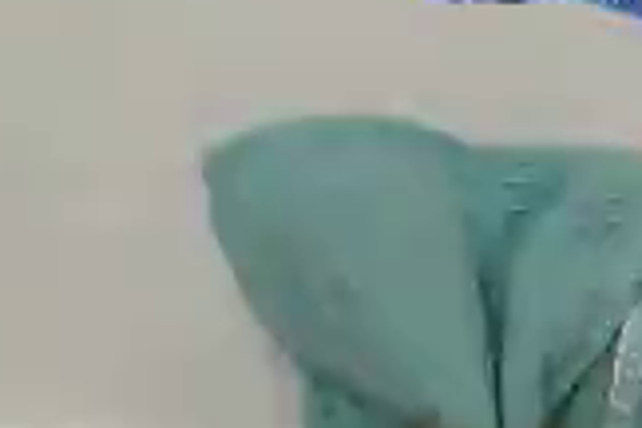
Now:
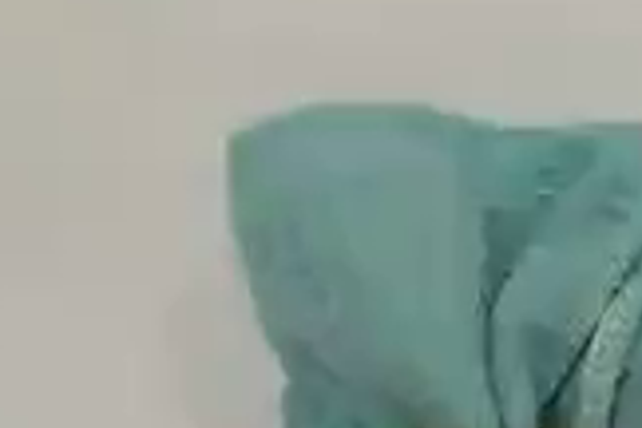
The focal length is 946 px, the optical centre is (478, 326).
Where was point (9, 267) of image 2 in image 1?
out of view
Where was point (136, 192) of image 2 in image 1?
out of view
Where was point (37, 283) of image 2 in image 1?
out of view
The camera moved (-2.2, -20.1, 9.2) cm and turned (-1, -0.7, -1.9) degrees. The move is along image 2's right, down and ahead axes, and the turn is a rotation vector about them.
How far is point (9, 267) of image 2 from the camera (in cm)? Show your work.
In image 1: out of view, so can't triangulate
Depth by eye ≈ 23.4 cm
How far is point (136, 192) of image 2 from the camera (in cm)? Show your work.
In image 1: out of view, so can't triangulate
Depth by eye ≈ 24.1 cm
